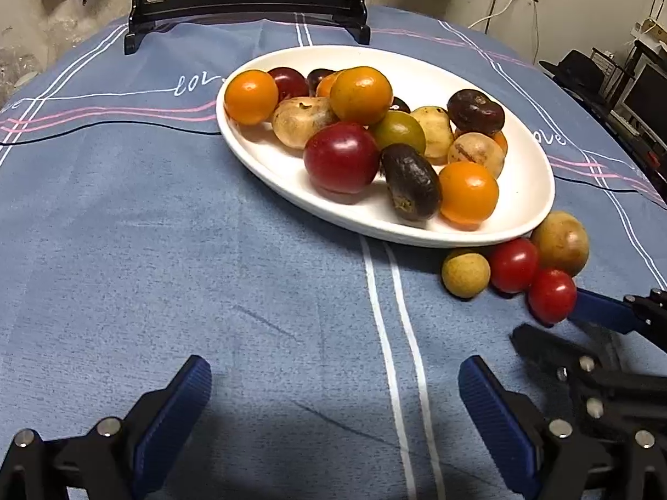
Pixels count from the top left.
For a narrow frame that holds only half the photo, left or right, which half should go in so the part of the white plate seen at (x=526, y=185) is excluded? Return JSON.
=> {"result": "left"}
To push the white plate seen at (x=526, y=185) out of the shot without it ever being centred, should the camera turn left or right? Return JSON.
=> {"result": "left"}
